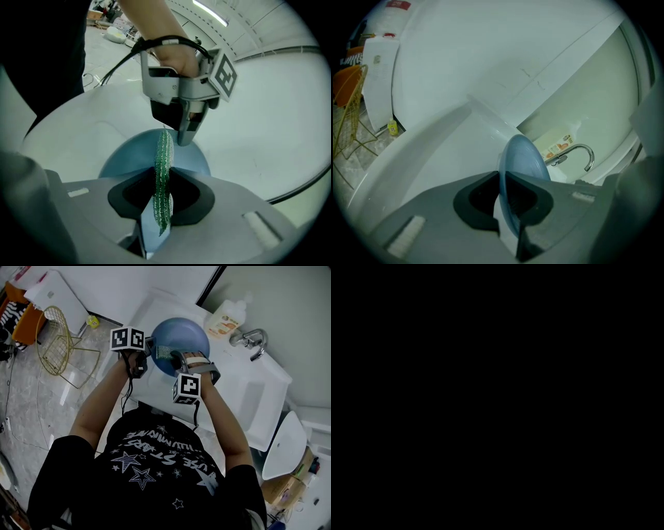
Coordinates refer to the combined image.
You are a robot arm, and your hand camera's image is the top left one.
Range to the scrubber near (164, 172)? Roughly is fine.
Seen from the camera, the scrubber near (164, 172) lies at a depth of 9 cm.
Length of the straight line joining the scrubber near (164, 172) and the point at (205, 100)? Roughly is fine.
distance from the scrubber near (164, 172) to the point at (205, 100) is roughly 12 cm
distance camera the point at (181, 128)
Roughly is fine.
Seen from the camera, the point at (181, 128) lies at a depth of 14 cm.
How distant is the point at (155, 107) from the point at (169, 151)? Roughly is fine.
The point at (169, 151) and the point at (155, 107) sit about 9 cm from each other.
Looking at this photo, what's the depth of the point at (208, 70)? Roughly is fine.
From where the picture was taken, the point at (208, 70) is about 8 cm away.
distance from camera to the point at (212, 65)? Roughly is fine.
The z-distance from the camera to the point at (212, 65) is 8 cm.
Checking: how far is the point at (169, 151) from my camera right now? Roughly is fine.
The point at (169, 151) has a depth from the camera of 11 cm.
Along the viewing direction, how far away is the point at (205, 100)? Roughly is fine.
Measured from the camera, the point at (205, 100) is 11 cm away.
